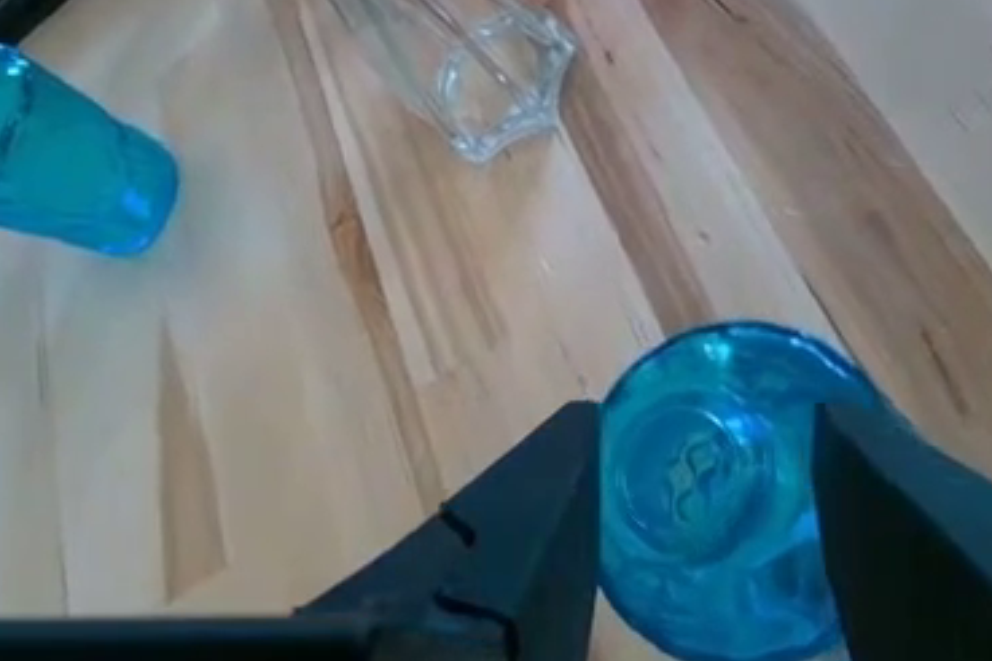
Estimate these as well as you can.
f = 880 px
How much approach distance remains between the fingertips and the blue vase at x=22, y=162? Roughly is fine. 0.23 m.
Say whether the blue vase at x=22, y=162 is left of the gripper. yes
